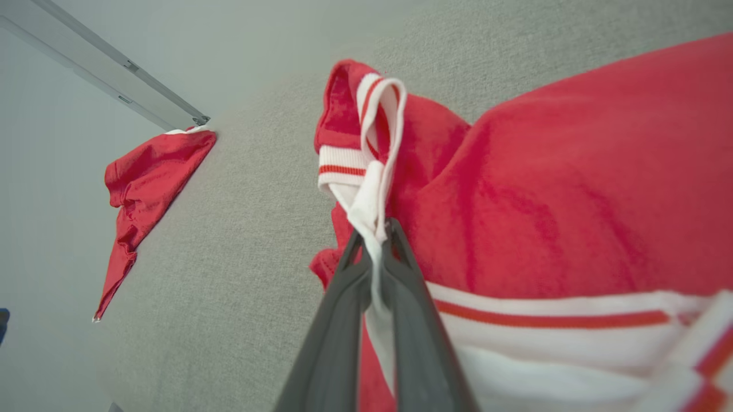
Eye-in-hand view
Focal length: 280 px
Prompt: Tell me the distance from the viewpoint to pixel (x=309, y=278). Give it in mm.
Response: It's roughly 199 millimetres from the lens.

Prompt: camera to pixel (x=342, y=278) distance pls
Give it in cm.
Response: Depth: 7.8 centimetres.

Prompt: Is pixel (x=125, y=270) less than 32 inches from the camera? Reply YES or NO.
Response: YES.

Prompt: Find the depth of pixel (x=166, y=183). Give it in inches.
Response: Its depth is about 16.6 inches.

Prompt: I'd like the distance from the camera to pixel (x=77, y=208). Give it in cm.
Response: Approximately 80.3 centimetres.

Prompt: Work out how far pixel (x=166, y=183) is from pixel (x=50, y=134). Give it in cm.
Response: 68.5 centimetres or so.

